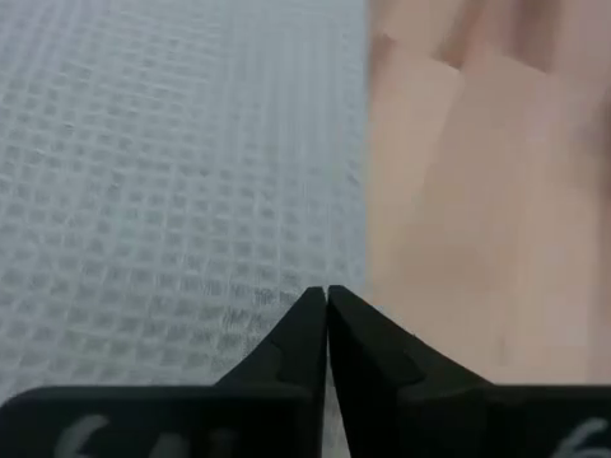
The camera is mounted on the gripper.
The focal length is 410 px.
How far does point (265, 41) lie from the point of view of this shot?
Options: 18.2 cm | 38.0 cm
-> 18.2 cm
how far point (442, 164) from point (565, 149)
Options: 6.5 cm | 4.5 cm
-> 6.5 cm
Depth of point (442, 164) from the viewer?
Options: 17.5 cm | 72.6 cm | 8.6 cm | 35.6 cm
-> 17.5 cm
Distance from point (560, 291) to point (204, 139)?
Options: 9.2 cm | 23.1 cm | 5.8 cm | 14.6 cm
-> 14.6 cm
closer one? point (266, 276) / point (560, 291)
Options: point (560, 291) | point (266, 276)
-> point (266, 276)
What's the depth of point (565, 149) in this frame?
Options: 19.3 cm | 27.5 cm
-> 19.3 cm
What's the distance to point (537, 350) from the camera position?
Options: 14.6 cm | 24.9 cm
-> 14.6 cm
